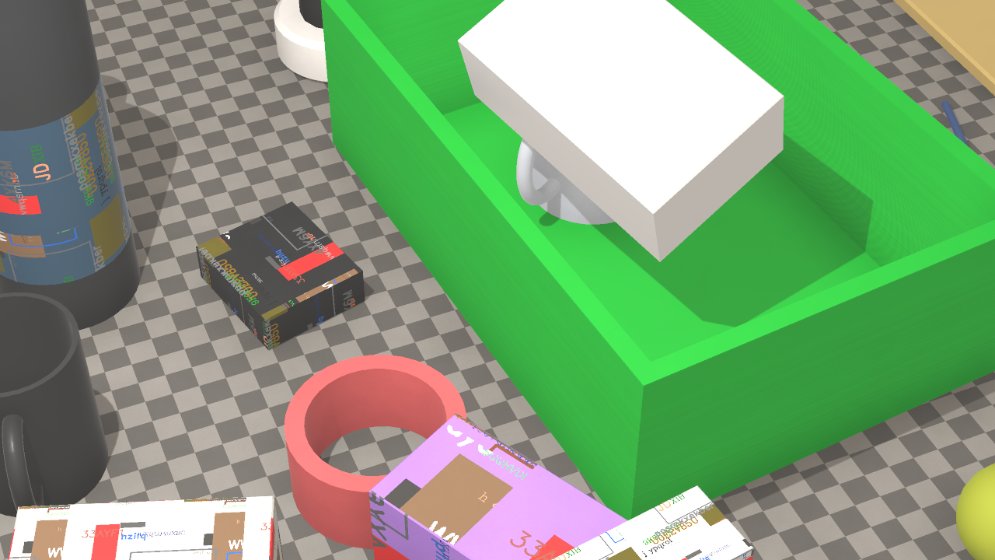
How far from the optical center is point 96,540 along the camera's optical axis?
794 millimetres

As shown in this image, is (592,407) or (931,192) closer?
(592,407)

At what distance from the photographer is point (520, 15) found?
944mm

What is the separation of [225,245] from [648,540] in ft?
1.422

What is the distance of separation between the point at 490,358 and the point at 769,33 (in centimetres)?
28.2

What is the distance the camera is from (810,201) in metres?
1.081

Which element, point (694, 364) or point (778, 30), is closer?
point (694, 364)

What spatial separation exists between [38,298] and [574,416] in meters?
0.294

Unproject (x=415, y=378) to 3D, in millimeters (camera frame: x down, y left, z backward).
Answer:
(54, 45, -908)

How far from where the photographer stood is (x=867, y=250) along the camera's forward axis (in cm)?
104.3

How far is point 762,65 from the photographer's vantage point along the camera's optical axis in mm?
1079

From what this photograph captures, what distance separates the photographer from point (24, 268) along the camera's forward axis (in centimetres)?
96.1

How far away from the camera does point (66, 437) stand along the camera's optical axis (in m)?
0.871

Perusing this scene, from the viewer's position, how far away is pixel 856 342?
0.878 meters

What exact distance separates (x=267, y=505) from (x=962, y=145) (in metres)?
0.439

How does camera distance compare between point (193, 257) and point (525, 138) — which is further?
point (193, 257)

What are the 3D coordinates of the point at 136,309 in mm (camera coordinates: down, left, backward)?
(18, 221, -1012)
